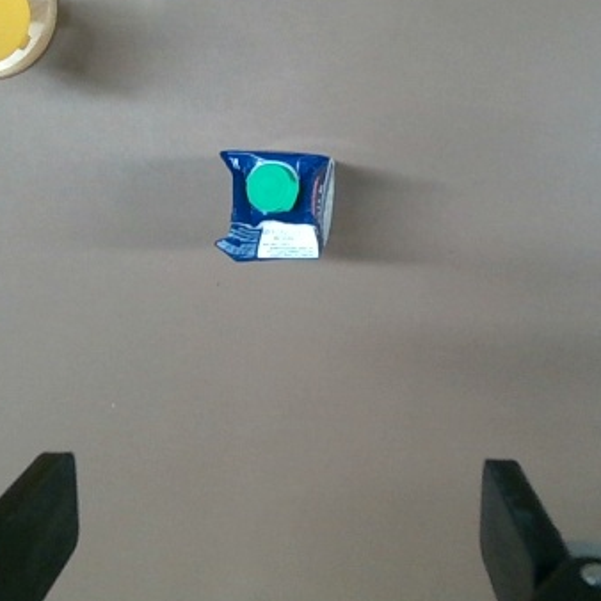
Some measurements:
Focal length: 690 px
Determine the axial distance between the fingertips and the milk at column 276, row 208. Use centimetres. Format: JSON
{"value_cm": 27.3}
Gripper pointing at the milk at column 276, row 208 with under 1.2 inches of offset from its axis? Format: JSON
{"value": false}
